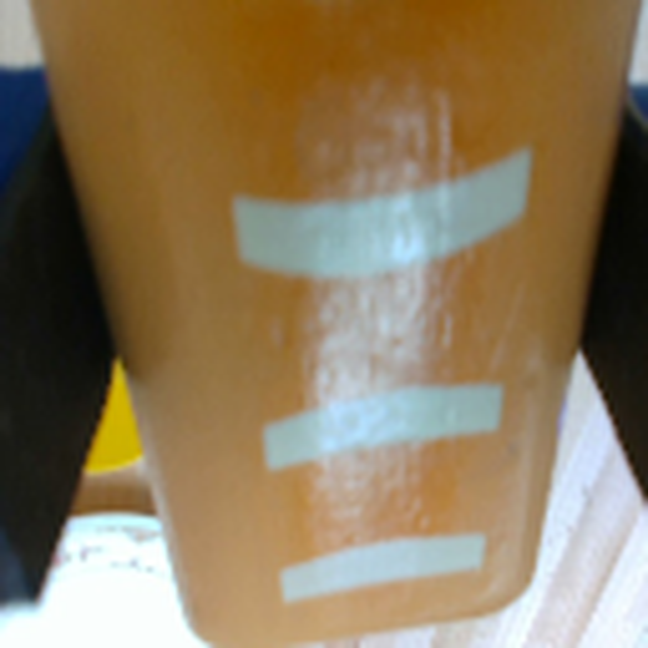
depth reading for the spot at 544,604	0.554 m
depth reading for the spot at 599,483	0.512 m
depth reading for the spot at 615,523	0.531 m
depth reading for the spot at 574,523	0.527 m
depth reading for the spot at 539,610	0.555 m
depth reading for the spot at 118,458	0.287 m
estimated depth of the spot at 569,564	0.543 m
